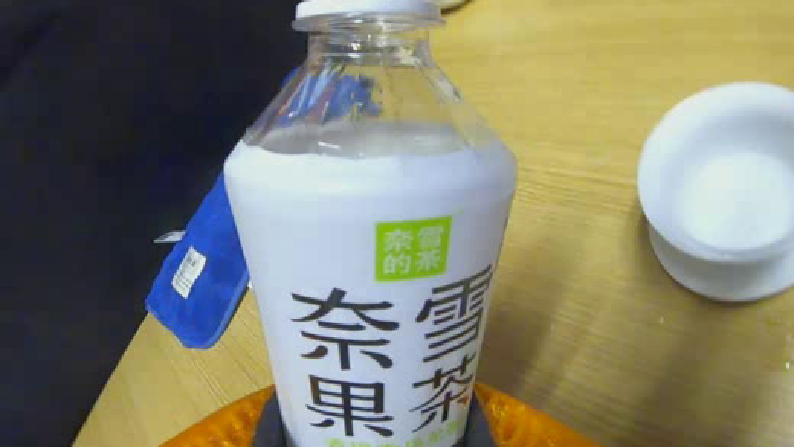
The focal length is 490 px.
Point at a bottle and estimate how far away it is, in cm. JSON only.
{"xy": [370, 171], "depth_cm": 7.7}
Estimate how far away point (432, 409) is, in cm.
9.7
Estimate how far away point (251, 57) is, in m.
0.579
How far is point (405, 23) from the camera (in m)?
0.090
